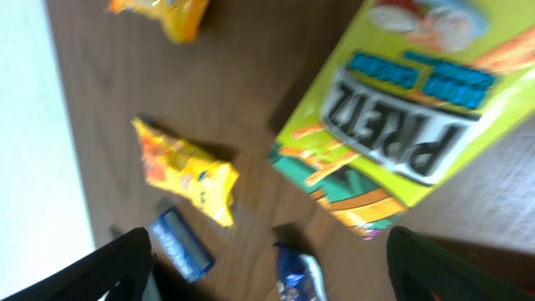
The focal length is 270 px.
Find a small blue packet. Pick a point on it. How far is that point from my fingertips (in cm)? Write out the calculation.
Where the fingertips would meet: at (264, 248), depth: about 9.5 cm
Small blue packet: at (192, 260), depth: about 27.9 cm
Ahead = object depth - fingertip depth = 27.9 - 9.5 = 18.4 cm
Right of the fingertips: about -7.4 cm
Down from the fingertips: about 8.0 cm
Straight-line distance = sqrt(ahead^2 + right^2 + down^2) = sqrt(18.4^2 + (-7.4)^2 + 8.0^2) = 21.4 cm
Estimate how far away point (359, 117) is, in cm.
12.9
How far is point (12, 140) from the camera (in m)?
0.31
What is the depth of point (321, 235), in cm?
20.5
